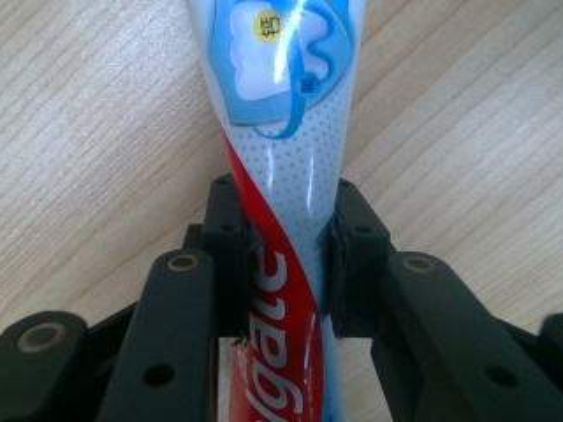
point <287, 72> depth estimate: 6.4 cm
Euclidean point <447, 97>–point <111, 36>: 9.9 cm
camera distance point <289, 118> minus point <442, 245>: -6.6 cm
